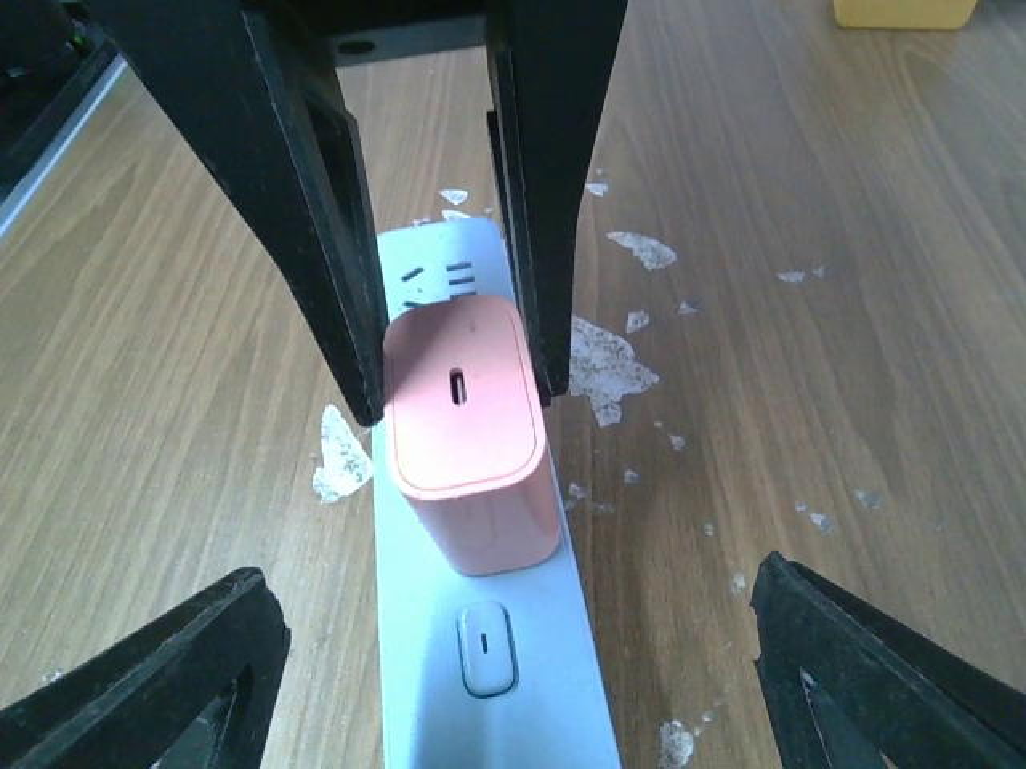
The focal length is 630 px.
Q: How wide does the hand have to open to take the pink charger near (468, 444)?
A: 2.7 cm
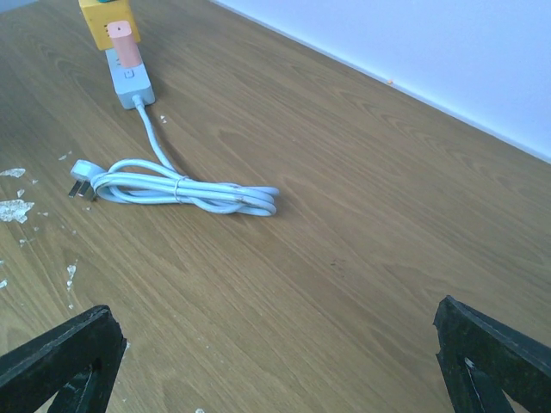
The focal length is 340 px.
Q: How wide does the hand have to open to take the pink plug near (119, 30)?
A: 2.8 cm
